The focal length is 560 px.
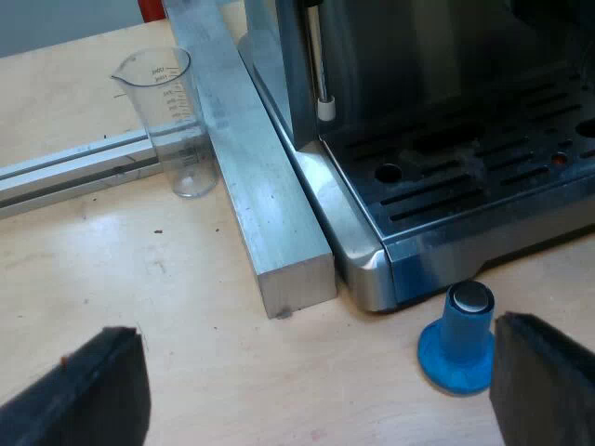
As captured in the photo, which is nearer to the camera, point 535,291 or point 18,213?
point 535,291

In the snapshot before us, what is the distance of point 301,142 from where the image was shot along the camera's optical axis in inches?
16.54

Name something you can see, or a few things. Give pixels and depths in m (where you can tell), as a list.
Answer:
- clear measuring glass (173, 121)
- slotted drip tray (475, 167): 0.387 m
- blue tamper (460, 339): 0.315 m
- espresso machine (371, 269): 0.349 m
- pale wooden worktop (167, 306): 0.406 m
- thin steam wand (323, 92): 0.387 m

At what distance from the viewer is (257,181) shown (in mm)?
406

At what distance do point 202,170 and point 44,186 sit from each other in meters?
0.135

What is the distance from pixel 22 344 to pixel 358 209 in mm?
252

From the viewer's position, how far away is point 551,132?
40.2 centimetres

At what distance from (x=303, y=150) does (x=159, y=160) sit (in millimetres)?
123

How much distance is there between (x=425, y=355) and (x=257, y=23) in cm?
27.3

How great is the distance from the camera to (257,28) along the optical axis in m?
0.436

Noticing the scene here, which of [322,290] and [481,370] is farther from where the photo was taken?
[322,290]

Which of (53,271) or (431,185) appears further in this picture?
(53,271)

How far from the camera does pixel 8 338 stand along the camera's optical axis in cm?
40.2

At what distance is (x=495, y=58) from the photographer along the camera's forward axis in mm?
424

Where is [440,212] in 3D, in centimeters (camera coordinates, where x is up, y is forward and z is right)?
(1.6, 36.4, 8.7)

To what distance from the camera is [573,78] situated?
438 millimetres

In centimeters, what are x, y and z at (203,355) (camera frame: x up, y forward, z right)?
(-7.9, 37.6, -6.8)

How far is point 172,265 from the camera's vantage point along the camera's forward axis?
0.430m
